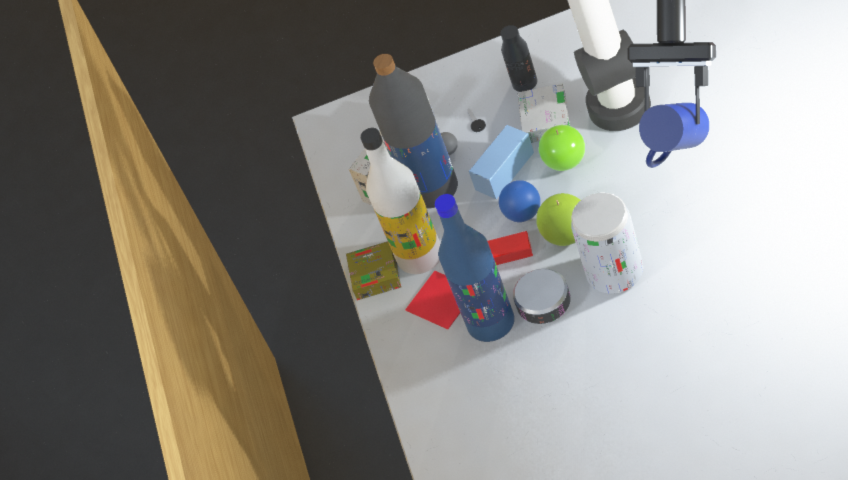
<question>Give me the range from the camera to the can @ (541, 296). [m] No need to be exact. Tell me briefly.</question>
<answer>2.9 m, roughly.</answer>
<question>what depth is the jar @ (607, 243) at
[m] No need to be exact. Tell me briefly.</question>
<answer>I'd say 2.8 m.</answer>
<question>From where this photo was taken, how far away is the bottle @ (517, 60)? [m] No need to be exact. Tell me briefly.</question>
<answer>The camera is 3.1 m from the bottle @ (517, 60).</answer>
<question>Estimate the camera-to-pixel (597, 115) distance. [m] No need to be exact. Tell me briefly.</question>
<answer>Depth: 3.1 m.</answer>
